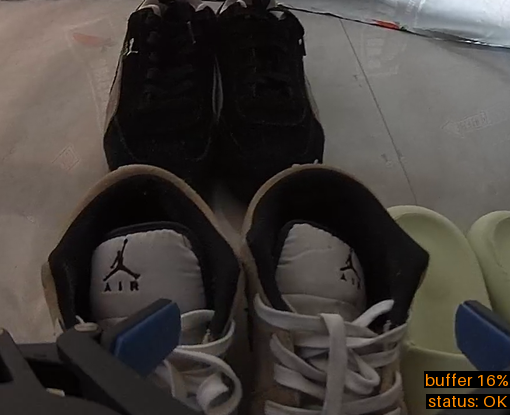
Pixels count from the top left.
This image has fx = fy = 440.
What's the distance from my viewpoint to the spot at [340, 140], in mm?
around 404 mm

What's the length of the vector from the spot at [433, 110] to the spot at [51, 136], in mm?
around 405 mm

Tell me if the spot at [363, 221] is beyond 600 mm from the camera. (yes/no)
no

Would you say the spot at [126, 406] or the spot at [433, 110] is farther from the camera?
the spot at [433, 110]

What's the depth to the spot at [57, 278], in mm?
around 173 mm

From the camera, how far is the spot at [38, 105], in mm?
around 373 mm

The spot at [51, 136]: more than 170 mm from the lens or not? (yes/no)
yes

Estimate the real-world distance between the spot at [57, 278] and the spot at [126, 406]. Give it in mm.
around 122 mm

